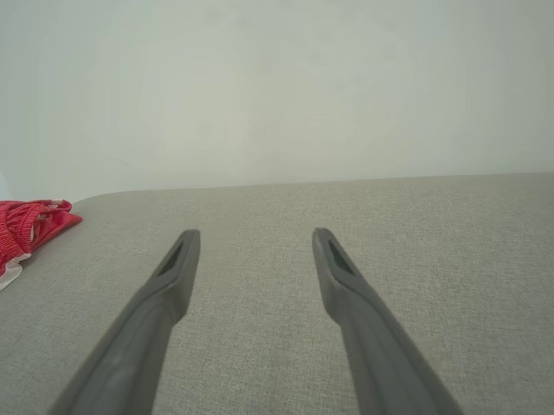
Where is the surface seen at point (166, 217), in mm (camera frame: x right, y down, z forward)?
(-154, 14, 388)

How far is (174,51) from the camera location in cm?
51.7

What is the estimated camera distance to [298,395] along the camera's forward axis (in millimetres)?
172

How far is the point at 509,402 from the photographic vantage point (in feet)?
0.494

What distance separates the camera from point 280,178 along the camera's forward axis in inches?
23.51

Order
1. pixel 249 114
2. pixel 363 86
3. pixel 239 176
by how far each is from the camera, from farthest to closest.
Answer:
1. pixel 239 176
2. pixel 249 114
3. pixel 363 86

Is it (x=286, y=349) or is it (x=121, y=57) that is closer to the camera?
(x=286, y=349)

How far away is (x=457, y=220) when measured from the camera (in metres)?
0.278

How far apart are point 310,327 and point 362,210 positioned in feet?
0.527

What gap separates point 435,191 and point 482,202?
4.9cm

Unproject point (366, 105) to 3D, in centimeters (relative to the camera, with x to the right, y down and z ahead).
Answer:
(15.0, -17.3, 48.3)

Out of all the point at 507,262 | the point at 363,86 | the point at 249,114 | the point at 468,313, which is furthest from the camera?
the point at 249,114

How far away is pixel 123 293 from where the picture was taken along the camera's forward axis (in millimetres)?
269

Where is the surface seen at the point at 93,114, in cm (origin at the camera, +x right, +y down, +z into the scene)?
(-43.2, -21.9, 63.9)

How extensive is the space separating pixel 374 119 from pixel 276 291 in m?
0.375

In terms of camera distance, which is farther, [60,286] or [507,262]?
[60,286]

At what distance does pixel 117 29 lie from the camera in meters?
0.521

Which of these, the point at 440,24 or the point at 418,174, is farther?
the point at 418,174

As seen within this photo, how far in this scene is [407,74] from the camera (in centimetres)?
44.4

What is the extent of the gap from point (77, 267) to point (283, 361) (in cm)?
27.9

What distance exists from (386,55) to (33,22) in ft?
2.352

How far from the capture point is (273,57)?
1.574ft

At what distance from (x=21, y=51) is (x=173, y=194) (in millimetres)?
553
